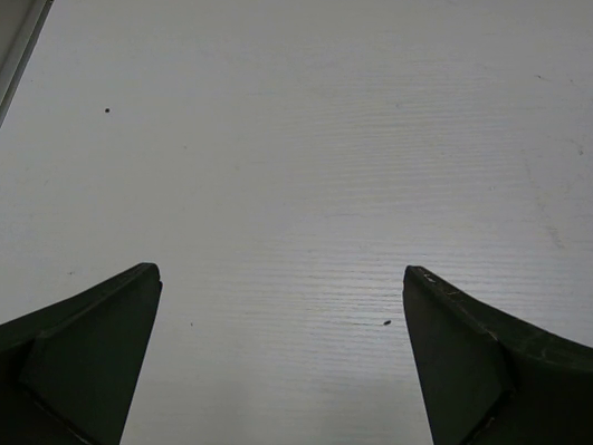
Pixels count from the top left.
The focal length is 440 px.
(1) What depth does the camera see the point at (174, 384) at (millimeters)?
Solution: 229mm
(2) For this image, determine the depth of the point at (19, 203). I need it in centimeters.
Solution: 29.3cm
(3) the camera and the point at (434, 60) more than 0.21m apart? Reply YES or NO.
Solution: YES
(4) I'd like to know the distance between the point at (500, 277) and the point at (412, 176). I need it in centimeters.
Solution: 7.5cm
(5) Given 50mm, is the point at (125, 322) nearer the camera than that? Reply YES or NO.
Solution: NO
